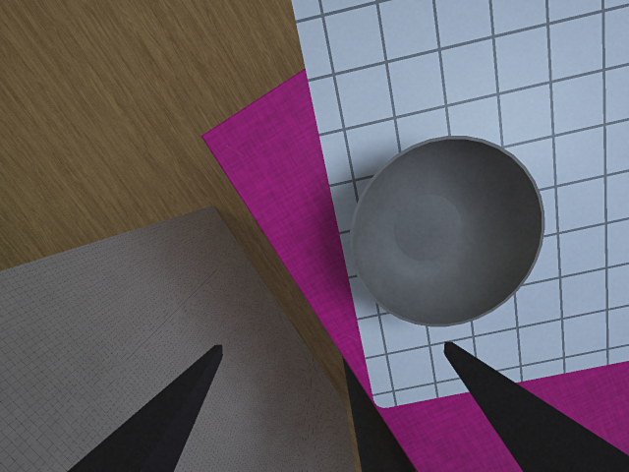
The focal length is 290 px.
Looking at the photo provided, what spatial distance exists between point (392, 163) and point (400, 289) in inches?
5.49

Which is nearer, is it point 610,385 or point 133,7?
point 610,385

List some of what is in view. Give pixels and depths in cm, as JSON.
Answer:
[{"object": "bowl", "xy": [447, 231], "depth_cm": 33.1}]

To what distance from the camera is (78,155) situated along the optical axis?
1.200m

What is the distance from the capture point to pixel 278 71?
1.143 metres

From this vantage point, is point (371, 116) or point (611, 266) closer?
point (371, 116)

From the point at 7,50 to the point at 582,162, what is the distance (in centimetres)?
178.7

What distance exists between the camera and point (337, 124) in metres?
0.310

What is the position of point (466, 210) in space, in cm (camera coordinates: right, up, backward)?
(16.9, 2.8, -32.5)

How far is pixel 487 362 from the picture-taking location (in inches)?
14.58

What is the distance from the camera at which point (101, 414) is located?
416 millimetres

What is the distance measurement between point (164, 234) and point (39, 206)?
88.4 cm

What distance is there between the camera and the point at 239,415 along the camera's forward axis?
2.244 ft

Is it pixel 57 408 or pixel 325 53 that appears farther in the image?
pixel 57 408

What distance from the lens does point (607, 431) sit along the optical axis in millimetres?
394

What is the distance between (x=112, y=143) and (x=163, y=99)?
27.9 cm

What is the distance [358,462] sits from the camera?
5.019 feet

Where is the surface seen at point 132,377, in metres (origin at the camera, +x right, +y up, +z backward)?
(-0.305, -0.236, -0.489)
